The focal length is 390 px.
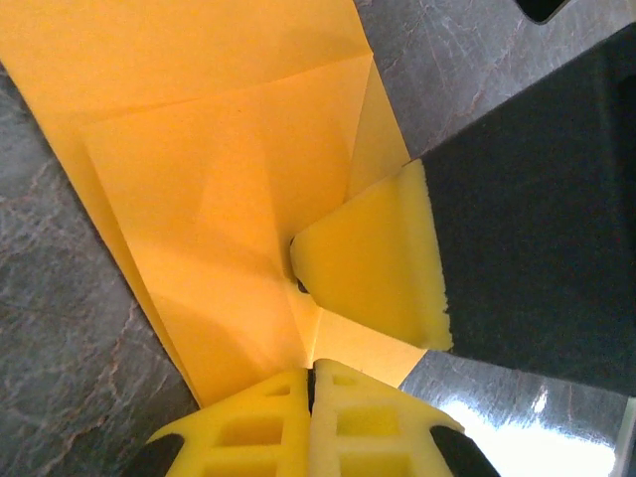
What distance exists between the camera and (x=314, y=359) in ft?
0.327

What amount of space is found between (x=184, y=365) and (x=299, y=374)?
0.024 metres

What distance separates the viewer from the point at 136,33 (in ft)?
0.254

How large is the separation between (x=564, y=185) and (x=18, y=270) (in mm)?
89

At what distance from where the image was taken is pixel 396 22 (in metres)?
0.131

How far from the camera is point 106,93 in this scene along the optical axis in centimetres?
7.3

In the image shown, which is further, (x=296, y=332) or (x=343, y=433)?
(x=296, y=332)

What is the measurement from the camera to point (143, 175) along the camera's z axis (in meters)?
0.076

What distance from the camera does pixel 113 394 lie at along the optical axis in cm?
7.1

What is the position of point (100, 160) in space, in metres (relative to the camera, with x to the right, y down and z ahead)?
(-0.039, -0.015, 0.072)

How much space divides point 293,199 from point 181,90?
35mm

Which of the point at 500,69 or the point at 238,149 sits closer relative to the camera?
the point at 238,149

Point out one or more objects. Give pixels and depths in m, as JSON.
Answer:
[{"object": "paper", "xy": [229, 169], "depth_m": 0.087}]

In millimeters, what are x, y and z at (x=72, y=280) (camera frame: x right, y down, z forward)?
(-42, 7, 68)

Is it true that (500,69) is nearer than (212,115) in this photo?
No

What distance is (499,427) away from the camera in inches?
6.13

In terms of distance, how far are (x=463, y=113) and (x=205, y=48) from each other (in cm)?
10.8

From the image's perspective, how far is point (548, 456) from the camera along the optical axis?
0.182m
